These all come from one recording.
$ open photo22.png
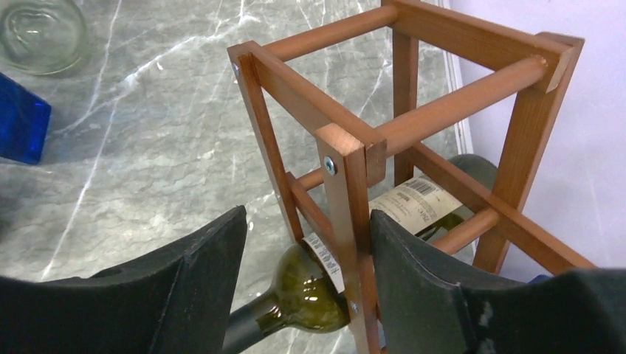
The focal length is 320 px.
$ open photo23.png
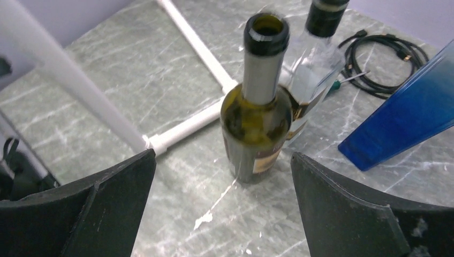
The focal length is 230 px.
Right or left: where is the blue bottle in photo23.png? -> Right.
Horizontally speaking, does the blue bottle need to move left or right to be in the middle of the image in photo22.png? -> Right.
